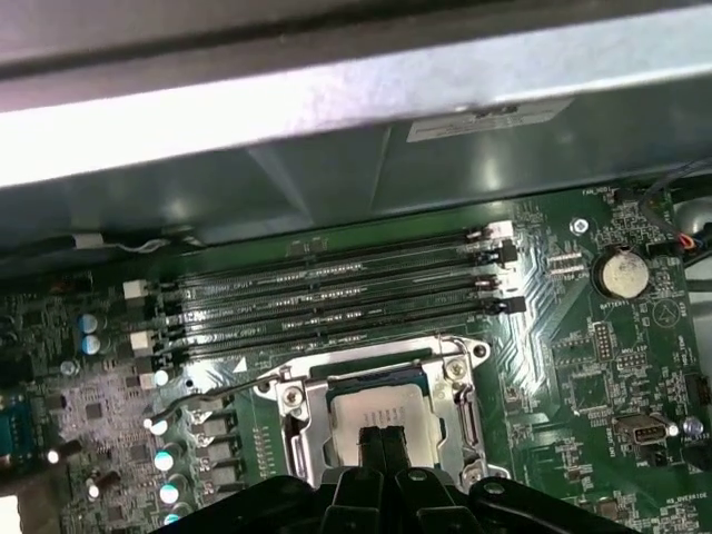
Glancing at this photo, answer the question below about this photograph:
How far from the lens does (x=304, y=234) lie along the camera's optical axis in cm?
19.2

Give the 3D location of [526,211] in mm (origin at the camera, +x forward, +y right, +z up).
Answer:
(194, 76, 27)

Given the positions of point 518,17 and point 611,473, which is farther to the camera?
point 611,473

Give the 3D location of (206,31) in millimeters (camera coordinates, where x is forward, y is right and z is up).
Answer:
(42, -14, 23)

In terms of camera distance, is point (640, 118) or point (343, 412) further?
point (343, 412)

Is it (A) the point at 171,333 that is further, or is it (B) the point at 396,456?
(A) the point at 171,333

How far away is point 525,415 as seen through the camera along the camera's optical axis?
0.632 feet

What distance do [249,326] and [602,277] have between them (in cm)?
15.4

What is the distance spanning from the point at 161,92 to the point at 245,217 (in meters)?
0.12

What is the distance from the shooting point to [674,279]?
0.638ft

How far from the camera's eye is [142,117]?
42 mm

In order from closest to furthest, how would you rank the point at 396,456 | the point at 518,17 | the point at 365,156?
1. the point at 518,17
2. the point at 365,156
3. the point at 396,456

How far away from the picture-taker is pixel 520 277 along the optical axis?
0.632ft

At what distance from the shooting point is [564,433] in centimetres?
19.3

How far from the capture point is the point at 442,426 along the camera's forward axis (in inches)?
7.31

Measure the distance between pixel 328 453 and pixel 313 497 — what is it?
0.285ft

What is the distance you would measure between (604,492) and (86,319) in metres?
0.24

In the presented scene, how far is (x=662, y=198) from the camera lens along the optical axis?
195 mm

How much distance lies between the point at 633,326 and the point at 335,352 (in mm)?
133

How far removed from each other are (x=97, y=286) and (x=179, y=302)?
0.126ft

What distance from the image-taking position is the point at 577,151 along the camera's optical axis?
4.96 inches

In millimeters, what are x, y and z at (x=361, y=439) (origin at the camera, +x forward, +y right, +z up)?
(148, 2, -56)

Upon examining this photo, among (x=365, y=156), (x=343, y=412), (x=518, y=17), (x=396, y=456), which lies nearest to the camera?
(x=518, y=17)
